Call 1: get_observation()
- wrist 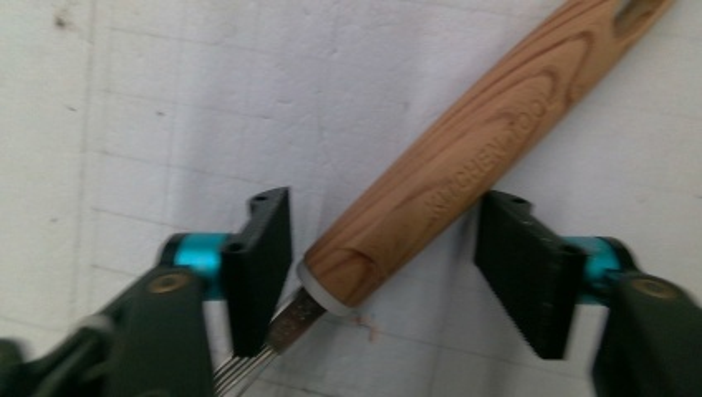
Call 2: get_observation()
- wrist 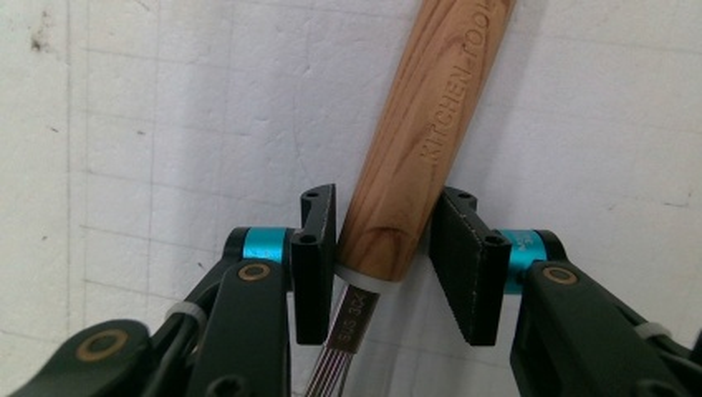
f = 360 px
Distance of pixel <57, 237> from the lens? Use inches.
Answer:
4.7 inches
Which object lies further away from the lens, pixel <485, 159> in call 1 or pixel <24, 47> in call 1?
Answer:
Pixel <24, 47> in call 1
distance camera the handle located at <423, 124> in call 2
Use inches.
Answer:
3.0 inches
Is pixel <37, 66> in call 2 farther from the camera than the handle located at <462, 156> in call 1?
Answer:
Yes
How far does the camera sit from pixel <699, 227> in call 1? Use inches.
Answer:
3.6 inches
